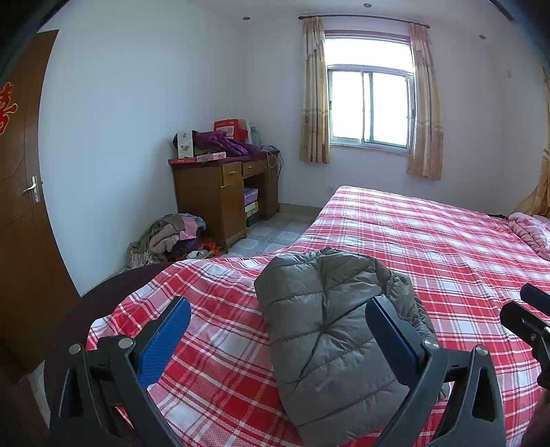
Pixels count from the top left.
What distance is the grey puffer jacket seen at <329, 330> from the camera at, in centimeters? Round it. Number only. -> 27
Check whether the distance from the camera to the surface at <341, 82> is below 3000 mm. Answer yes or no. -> yes
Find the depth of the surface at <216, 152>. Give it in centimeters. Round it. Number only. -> 164
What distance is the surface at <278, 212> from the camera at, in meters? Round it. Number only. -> 2.70
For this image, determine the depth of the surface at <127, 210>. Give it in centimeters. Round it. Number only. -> 138
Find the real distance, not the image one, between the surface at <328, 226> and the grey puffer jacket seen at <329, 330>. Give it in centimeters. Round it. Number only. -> 60
